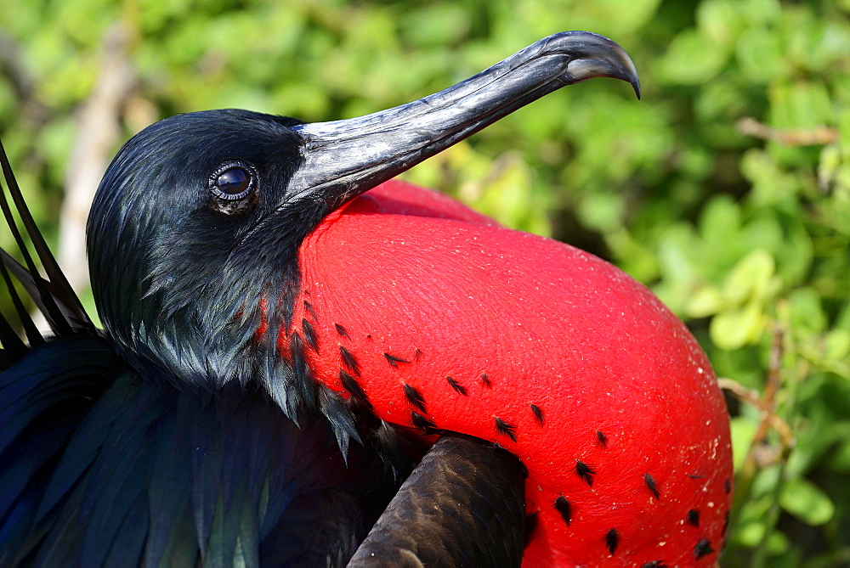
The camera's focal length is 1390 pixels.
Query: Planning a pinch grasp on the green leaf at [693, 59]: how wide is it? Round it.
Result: 2 cm
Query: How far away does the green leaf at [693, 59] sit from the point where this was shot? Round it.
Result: 53 cm
